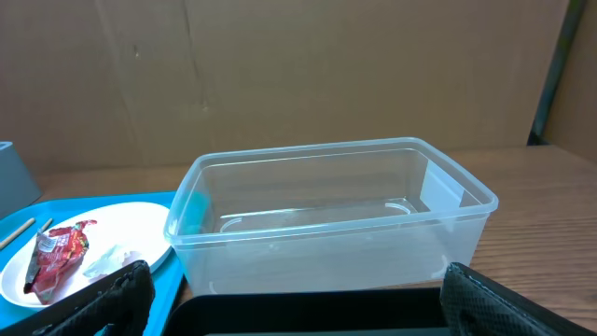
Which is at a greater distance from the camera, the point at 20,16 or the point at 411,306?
The point at 20,16.
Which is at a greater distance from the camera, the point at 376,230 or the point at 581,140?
The point at 581,140.
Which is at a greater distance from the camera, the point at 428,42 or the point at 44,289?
The point at 428,42.
